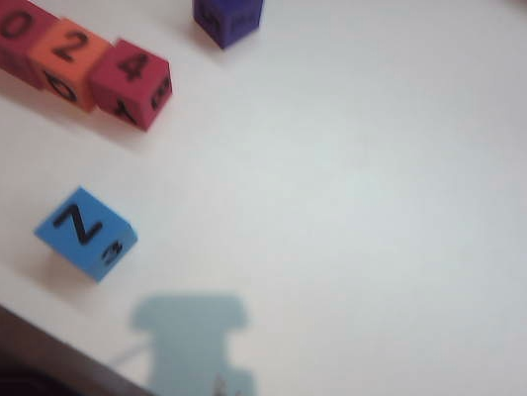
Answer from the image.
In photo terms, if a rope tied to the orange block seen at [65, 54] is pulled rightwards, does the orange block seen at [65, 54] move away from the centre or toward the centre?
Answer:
toward the centre
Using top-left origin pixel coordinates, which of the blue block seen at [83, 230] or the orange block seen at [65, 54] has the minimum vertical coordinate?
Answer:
the orange block
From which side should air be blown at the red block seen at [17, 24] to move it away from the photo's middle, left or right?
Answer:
right
